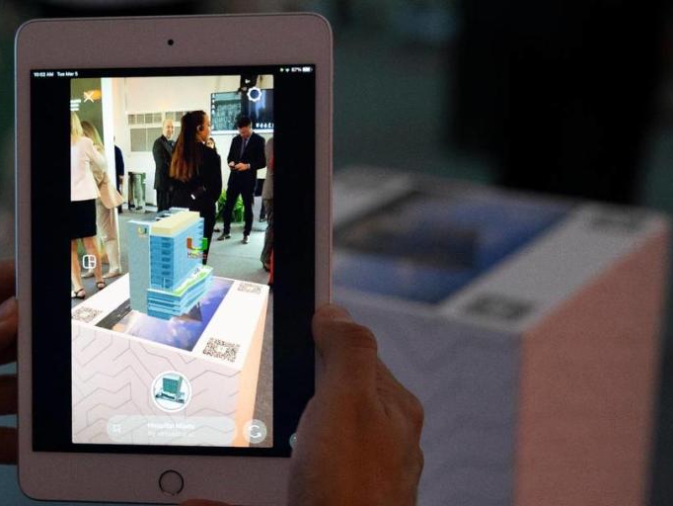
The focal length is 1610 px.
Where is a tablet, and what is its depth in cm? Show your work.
Position in the image: (170, 251)
Edges: (150, 500), (186, 18)
Apparent size = √((186 − 150)² + (500 − 18)²) = 483 px
Actual size ≈ 20.3 cm
Distance from the camera = focal length × actual size / apparent size = 1610 × 20.3 / 483 = 67.7 cm
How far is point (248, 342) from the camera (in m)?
0.677
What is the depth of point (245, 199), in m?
0.670
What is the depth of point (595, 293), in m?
0.830
